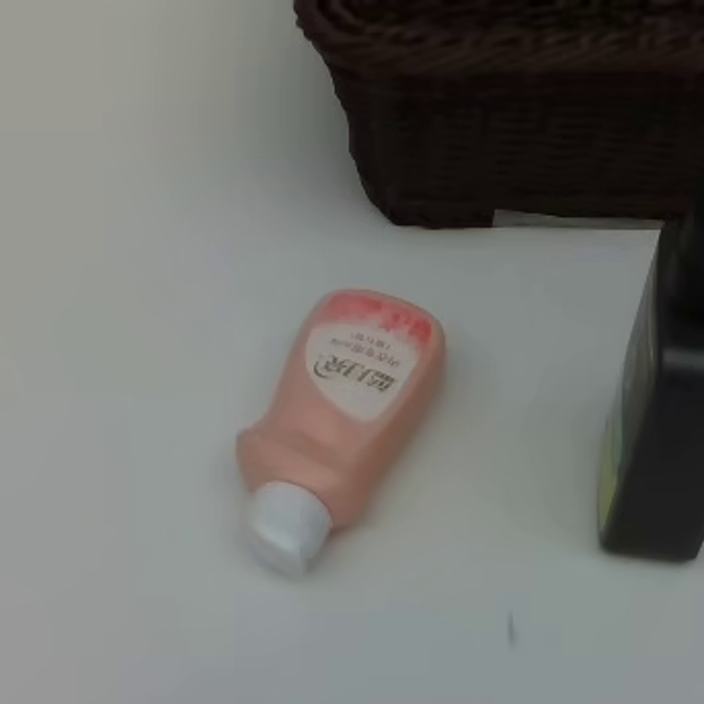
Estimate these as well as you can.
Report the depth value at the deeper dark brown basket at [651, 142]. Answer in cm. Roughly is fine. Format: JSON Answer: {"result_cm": 49}
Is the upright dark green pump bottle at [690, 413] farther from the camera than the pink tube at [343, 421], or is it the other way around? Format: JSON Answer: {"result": "pink tube"}
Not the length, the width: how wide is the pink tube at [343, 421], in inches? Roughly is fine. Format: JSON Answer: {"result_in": 2}
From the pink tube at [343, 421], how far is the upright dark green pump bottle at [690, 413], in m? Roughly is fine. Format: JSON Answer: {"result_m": 0.12}
